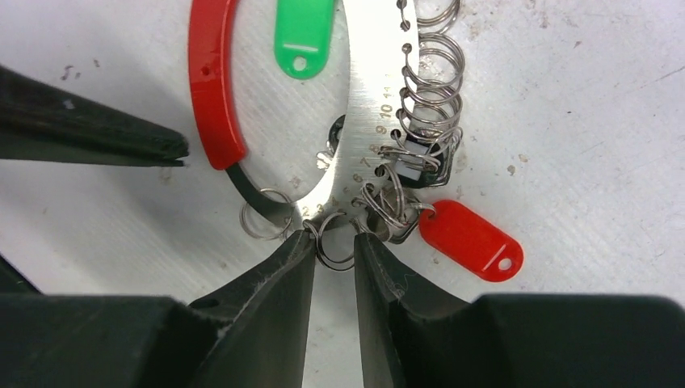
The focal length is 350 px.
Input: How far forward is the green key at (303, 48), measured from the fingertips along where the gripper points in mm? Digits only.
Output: 52
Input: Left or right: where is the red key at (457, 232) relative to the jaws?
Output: right
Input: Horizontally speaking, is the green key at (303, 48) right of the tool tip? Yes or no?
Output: No
